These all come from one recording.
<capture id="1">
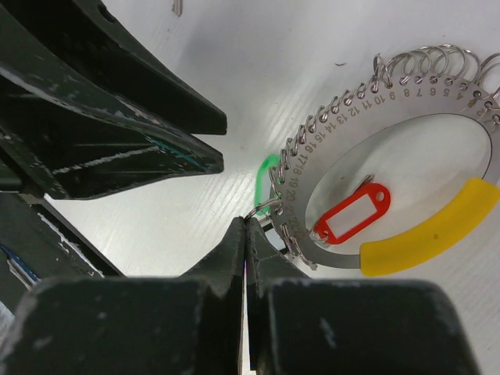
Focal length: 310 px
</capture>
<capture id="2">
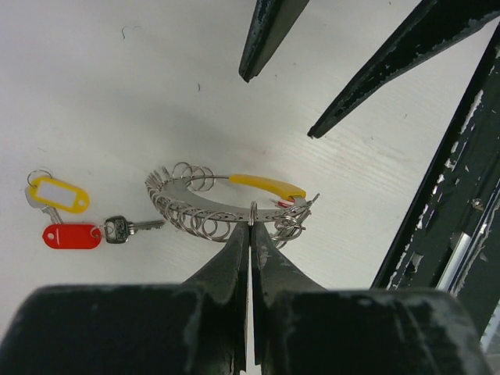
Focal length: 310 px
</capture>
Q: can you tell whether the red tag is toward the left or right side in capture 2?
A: left
